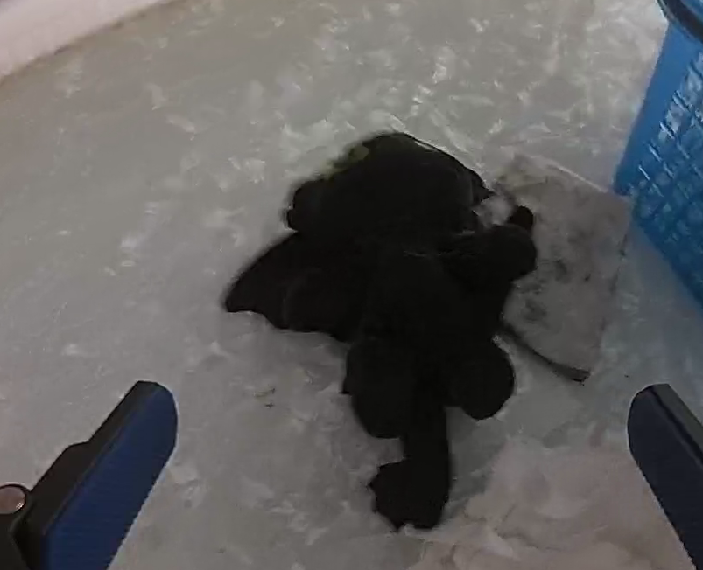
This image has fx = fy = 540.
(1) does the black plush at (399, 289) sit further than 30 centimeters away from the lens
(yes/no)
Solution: No.
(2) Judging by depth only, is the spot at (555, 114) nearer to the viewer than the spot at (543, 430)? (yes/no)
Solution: No.
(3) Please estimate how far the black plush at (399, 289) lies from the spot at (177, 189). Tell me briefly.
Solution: Straight-line distance, the black plush at (399, 289) to the spot at (177, 189): 14.0 centimeters.
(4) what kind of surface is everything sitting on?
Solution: a pale, mottled, shiny surface
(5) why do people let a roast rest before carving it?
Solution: resting helps the meat hold on to its juices so less runs out when you cut it.
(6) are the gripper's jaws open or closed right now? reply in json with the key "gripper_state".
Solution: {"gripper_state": "open"}
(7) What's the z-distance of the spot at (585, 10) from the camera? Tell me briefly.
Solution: In camera coordinates, the spot at (585, 10) has a depth of 33.0 centimeters.
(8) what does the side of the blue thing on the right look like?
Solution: it has a grid-like pattern all over its side, like a basket.
